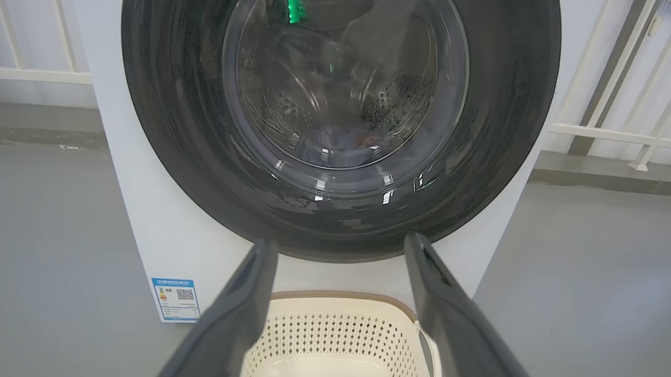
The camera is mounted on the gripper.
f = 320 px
**From where the camera stands, is point (174, 76) or point (228, 118) closer?**
Point (174, 76).

**In the actual world, point (249, 78) is how far from point (255, 218)?**
About 17 cm.

**Point (249, 78) is how far from the camera?**
About 39 cm.

**How far into the scene is point (498, 112), counting from the camera?**
About 37 cm.

**Along the viewing direction, how far away is point (255, 218)?**
About 42 cm.

**In terms of distance to the camera, which is greater: point (105, 179) or point (295, 21)?**
Point (105, 179).

